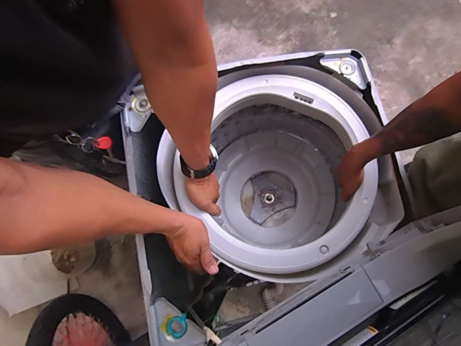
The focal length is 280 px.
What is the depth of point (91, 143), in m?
0.535
